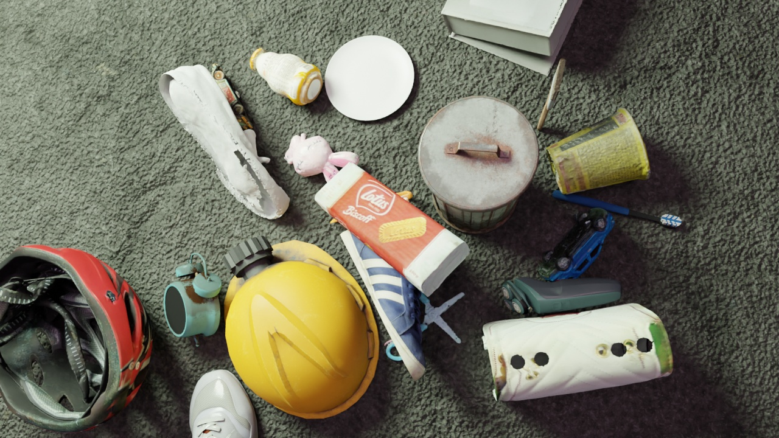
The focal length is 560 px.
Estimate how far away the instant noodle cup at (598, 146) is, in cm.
73.6
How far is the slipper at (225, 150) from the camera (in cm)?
79.3
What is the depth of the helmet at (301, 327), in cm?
73.1
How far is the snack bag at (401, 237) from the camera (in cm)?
70.8
